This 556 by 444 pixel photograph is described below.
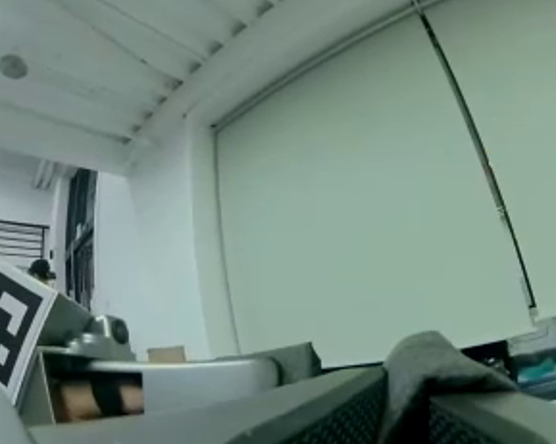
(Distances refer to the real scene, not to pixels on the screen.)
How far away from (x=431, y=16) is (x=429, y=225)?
3.900 ft

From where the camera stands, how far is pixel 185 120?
93.90 inches

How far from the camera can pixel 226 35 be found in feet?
6.419

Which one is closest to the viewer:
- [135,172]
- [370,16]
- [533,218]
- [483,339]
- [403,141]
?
[533,218]

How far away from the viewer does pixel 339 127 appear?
1.555 meters

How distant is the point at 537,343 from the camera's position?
1081 millimetres

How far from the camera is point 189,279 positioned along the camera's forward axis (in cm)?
201.7

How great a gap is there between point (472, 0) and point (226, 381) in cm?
187.3

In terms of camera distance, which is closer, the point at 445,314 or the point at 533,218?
the point at 533,218

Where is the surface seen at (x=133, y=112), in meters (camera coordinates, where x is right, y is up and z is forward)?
(-1.315, 0.936, 2.597)

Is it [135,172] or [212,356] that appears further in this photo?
[135,172]

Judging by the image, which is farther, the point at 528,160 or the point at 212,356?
the point at 212,356

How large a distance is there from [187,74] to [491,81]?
2.155m

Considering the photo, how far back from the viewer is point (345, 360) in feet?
4.474

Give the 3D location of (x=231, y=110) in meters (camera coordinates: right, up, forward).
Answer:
(-0.381, 0.841, 2.267)

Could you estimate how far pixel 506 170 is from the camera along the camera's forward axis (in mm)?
926

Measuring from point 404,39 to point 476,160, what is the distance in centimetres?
84.4

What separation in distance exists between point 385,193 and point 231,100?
1433mm

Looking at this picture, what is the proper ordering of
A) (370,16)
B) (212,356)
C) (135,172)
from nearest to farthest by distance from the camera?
(370,16)
(212,356)
(135,172)

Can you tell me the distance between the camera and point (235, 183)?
6.950ft

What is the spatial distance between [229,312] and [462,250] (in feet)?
5.021

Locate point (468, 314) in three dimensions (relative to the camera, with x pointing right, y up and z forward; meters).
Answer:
(0.751, -0.393, 0.975)

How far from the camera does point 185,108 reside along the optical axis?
232.4 cm
